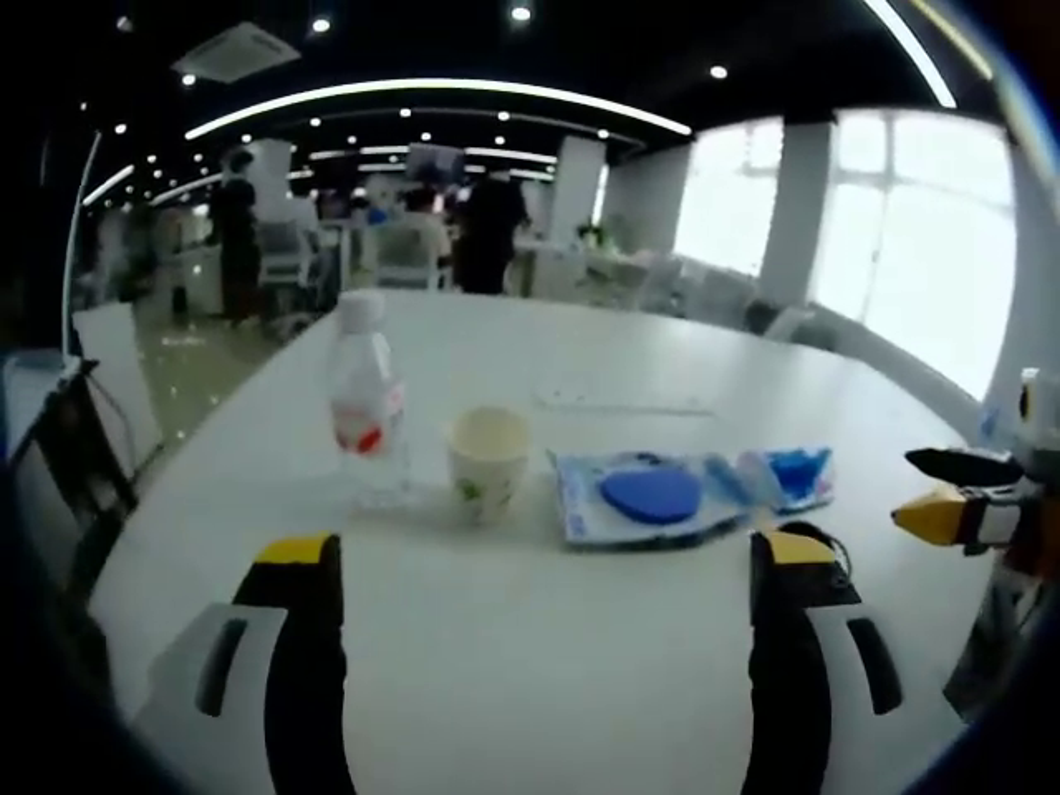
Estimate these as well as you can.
The camera sees the pale round cup at a depth of 277 millimeters.
Lengthwise, the pale round cup comes in at around 95 millimeters.
The estimated width of the pale round cup is 55 millimeters.
